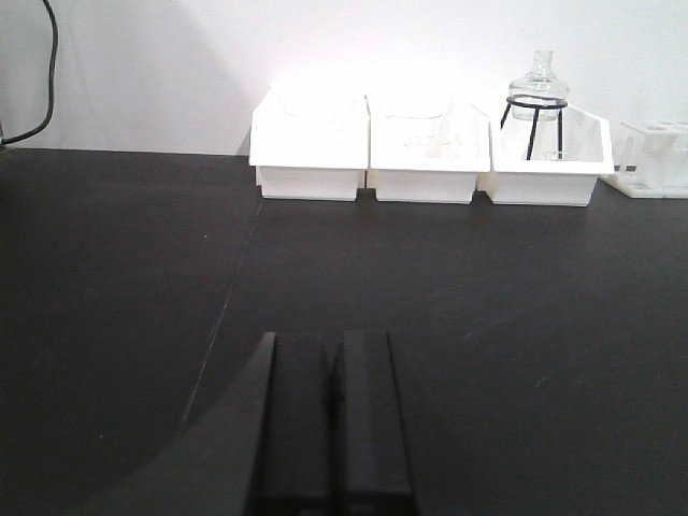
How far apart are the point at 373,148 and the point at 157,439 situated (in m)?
0.457

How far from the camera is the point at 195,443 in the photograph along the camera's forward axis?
0.078 m

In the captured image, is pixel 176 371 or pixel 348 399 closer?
pixel 348 399

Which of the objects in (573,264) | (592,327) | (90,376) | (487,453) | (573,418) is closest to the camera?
(487,453)

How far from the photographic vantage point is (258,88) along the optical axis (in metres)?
0.848

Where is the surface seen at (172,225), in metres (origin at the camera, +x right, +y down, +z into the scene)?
(-0.182, -0.011, 0.618)

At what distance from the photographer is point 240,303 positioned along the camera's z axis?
0.466 meters

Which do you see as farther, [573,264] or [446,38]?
[446,38]

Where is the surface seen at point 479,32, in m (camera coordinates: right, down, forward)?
(0.229, -0.307, 0.810)

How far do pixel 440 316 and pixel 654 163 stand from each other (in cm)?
51.0

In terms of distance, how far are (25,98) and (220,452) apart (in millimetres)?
940

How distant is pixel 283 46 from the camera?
820 mm

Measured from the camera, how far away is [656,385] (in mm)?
383

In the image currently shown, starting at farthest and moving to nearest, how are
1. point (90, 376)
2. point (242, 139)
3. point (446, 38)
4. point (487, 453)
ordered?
point (242, 139)
point (446, 38)
point (90, 376)
point (487, 453)

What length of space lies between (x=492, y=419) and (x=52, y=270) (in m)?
0.413

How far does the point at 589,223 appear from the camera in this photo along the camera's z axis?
662mm

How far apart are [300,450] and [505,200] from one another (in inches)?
26.63

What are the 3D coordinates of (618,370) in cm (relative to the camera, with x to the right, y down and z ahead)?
(21.6, 10.1, 39.8)

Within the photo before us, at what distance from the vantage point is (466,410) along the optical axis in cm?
35.4

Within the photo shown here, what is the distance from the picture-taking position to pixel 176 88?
0.847m

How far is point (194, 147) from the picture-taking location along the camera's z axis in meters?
0.889

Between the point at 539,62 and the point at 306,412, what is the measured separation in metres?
0.725

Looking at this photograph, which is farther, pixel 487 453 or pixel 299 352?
pixel 487 453
